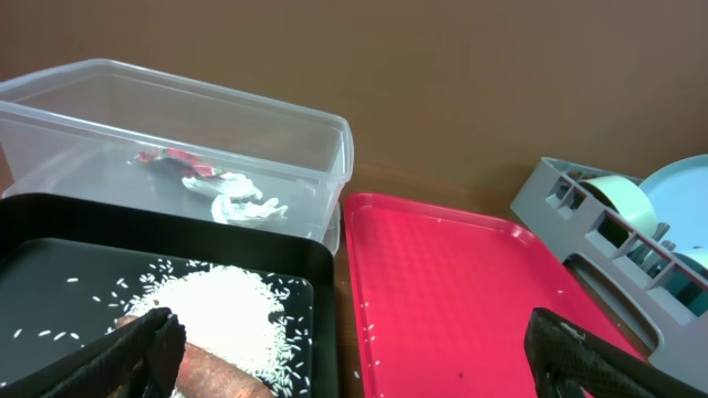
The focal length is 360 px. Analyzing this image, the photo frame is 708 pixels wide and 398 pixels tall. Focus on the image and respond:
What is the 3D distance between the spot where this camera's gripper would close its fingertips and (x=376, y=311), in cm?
25.3

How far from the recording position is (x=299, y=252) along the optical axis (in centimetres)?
33.8

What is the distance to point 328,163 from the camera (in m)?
0.50

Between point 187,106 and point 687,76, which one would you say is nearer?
point 187,106

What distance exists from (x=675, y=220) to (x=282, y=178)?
0.59 meters

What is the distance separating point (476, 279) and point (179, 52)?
0.51 meters

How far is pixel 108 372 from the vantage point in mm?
68

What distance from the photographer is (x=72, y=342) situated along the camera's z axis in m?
0.24

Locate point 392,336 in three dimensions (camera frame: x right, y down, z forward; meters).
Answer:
(0.033, 0.121, 0.317)

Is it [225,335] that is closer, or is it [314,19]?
[225,335]

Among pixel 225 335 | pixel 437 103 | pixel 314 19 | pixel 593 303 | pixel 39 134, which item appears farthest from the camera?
pixel 437 103

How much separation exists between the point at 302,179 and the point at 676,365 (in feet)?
1.38

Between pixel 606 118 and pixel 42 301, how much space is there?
2.550 ft

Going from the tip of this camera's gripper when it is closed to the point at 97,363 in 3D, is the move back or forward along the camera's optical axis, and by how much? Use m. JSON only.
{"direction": "back", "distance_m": 0.029}

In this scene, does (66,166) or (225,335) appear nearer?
(225,335)

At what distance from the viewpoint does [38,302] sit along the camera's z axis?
0.844 feet

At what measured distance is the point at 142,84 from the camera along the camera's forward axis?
440 millimetres

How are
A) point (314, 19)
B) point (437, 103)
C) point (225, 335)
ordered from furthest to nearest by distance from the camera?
point (437, 103)
point (314, 19)
point (225, 335)

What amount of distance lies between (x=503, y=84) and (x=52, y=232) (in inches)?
23.78

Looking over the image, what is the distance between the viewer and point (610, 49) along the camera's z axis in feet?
1.82

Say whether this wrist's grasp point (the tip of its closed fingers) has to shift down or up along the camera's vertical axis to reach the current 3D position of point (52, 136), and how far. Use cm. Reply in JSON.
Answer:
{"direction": "up", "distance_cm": 8.8}

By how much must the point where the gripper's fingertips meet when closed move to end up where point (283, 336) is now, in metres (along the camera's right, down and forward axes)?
(-0.056, 0.075, 0.191)

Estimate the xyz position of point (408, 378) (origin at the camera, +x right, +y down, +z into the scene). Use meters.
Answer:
(0.043, 0.142, 0.285)

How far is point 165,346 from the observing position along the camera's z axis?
0.09 meters

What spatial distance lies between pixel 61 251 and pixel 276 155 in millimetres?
263

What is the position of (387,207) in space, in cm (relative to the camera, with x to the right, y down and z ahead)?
(4.6, 1.0, 50.5)

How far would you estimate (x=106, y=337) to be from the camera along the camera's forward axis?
0.07 meters
